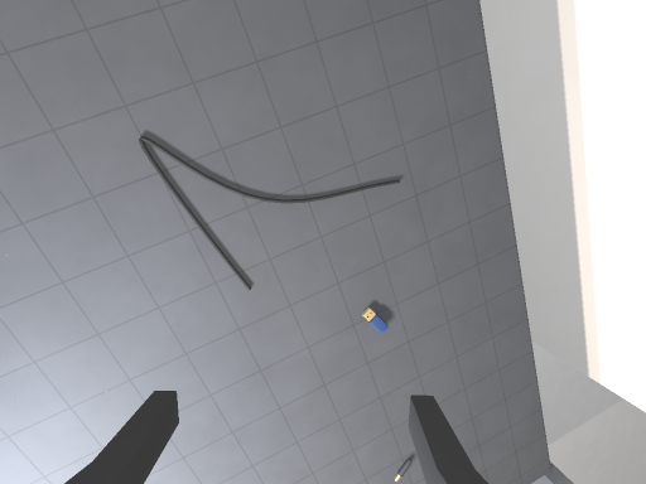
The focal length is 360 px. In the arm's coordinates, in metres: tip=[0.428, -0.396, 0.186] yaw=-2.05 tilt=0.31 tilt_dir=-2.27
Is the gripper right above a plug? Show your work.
Plug: pixel (375, 320)
Where the gripper would land: (240, 232)
Error right in the image ≈ 0.148 m
Error up in the image ≈ -0.112 m
Image right, in the arm's axes = (cos(yaw), sin(yaw)) = (cos(-2.05), sin(-2.05)) = (-0.461, -0.887)
Image up, in the arm's axes = (-sin(yaw), cos(yaw)) = (0.887, -0.461)
Move = error right · image right + error up · image up = 0.148 · (-0.461, -0.887) + (-0.112) · (0.887, -0.461) = (-0.168, -0.080) m
Goal = tip + move = (0.428, -0.396) + (-0.168, -0.080) = (0.260, -0.476) m
Distance to move = √((-0.168)² + (-0.080)²) = 0.186 m
Lined up (within 0.02 m)? 0.186 ≥ 0.02, so no
